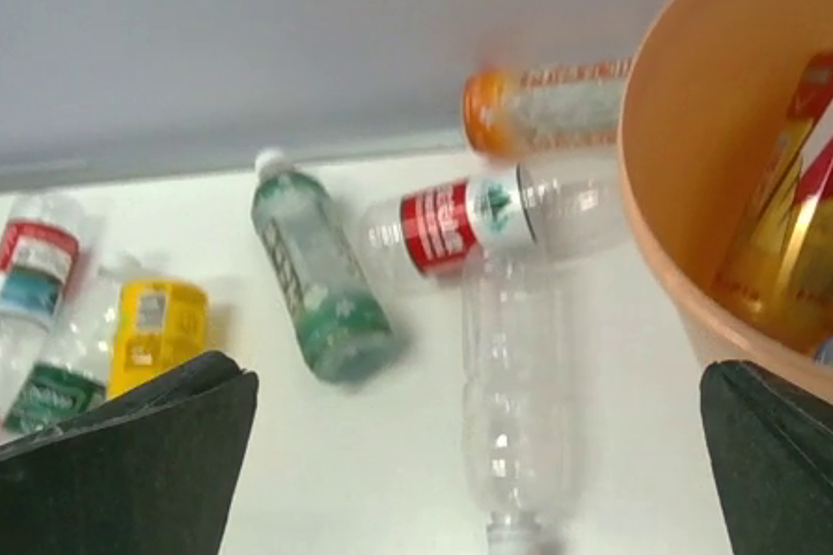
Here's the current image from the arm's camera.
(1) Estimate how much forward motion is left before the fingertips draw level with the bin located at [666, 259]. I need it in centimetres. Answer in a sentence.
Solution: The forward offset of the bin located at [666, 259] from the gripper's fingertips along the approach axis is 10.5 cm.
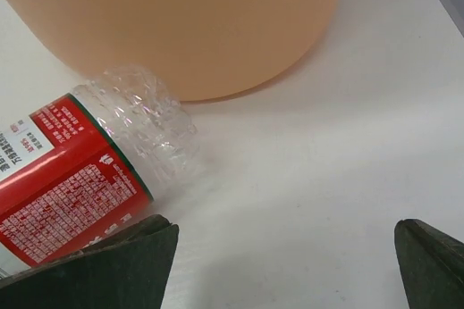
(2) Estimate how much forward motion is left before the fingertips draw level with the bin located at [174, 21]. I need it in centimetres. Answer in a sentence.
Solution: The forward offset of the bin located at [174, 21] from the gripper's fingertips along the approach axis is 8.6 cm.
